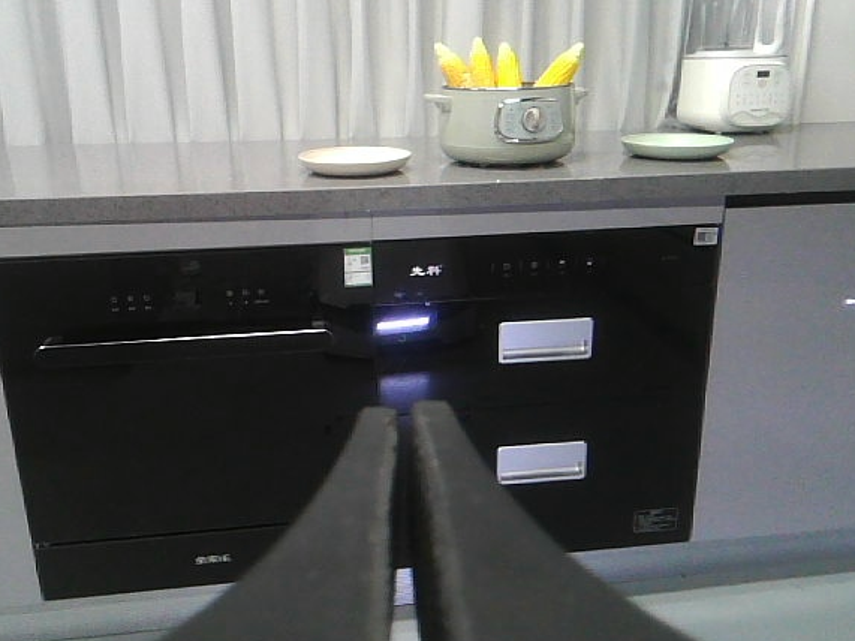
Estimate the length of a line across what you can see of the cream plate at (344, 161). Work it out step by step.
True span ≈ 17.9 cm
Edge pixels: (300, 161), (408, 161)
Span in pixels = 408 - 300 = 108 px
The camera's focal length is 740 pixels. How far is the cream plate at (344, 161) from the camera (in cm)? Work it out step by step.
Distance = focal length · true span / span in pixels = 740 · 17.9 / 108 = 122.6 cm
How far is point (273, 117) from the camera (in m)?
1.710
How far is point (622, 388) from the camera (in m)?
1.299
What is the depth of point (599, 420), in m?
1.313
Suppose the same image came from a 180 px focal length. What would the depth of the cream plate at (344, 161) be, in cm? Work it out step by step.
Distance = focal length · true span / span in pixels = 180 · 17.9 / 108 = 29.8 cm
